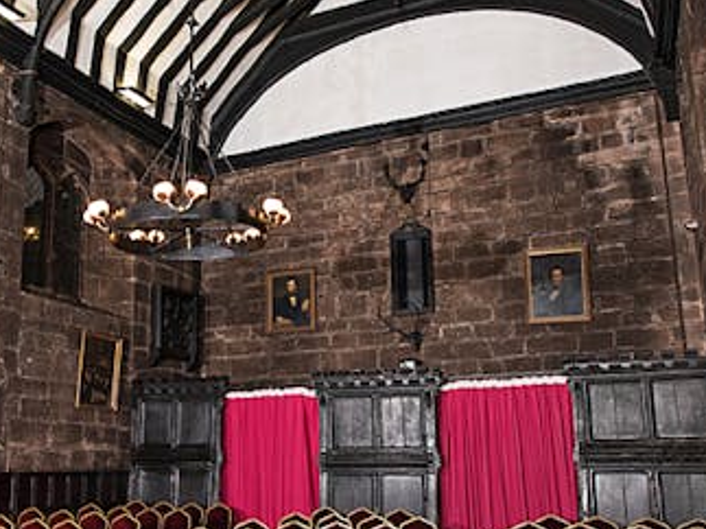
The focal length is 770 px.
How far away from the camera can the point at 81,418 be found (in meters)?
8.85

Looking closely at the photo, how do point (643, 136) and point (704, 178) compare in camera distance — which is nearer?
point (704, 178)

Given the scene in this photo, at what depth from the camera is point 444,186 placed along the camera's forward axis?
441 inches

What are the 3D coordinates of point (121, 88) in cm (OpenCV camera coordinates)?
(-304, -230, 989)

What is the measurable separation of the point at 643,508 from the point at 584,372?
1.40 meters

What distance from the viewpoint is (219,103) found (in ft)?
40.2

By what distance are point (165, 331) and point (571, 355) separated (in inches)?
210

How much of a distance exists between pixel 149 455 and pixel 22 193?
3.68 metres

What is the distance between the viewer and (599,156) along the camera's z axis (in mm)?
10539

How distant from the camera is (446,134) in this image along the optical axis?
11.4 m

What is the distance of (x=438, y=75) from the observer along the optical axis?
11.6 meters

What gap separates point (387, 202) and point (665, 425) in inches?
193

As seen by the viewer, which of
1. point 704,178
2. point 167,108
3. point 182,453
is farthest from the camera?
point 167,108

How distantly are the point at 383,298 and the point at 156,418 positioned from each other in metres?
3.59

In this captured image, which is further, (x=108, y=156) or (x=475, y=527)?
(x=108, y=156)

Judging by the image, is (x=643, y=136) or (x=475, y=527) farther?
(x=643, y=136)

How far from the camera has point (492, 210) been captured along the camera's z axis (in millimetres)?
10854

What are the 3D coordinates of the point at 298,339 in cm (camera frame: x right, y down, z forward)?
(-83, 111, 1132)

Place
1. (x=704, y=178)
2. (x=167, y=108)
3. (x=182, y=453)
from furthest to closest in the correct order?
(x=167, y=108) → (x=182, y=453) → (x=704, y=178)

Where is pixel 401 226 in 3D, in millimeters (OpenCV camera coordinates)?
(627, -525, 11236)

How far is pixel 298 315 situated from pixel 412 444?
3.22 m

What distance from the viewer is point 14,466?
7.66m

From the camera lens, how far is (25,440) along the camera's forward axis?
7882mm
